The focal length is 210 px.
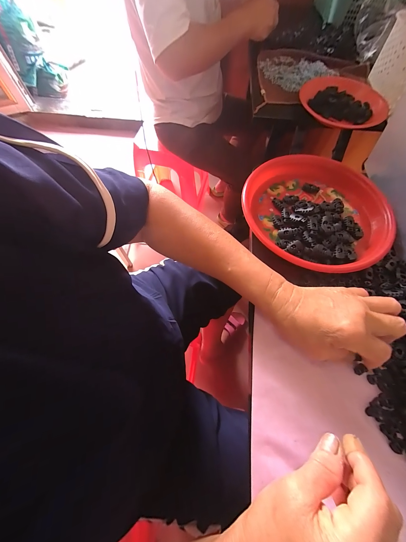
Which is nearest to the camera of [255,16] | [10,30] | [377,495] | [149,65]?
[377,495]

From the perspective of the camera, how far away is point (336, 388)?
0.801 feet

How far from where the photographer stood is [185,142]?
0.81m

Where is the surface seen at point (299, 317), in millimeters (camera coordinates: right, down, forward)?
(103, 50, 221)

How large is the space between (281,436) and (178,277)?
35.9 cm

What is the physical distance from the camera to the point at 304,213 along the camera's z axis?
1.107 ft

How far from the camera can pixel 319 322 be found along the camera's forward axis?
0.21m

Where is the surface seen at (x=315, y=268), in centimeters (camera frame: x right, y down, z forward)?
(15.8, -0.4, 29.1)

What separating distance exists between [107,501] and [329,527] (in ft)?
0.78

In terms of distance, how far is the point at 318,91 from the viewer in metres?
0.50

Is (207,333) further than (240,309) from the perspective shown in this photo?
No

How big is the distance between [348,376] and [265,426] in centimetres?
11.9

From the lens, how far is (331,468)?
17.3cm

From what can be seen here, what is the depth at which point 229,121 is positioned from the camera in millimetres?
1018

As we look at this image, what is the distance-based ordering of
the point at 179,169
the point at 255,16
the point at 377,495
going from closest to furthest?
the point at 377,495, the point at 255,16, the point at 179,169

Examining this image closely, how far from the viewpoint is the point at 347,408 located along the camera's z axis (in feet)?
0.78

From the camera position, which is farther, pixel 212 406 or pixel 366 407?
pixel 212 406

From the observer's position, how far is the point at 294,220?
0.33 m

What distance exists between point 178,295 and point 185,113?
658 mm

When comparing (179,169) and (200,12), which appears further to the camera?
(179,169)

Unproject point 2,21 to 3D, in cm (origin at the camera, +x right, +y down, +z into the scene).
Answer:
(-133.9, -166.2, 137.9)

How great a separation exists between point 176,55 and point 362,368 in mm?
723

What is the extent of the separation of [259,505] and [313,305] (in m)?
0.18
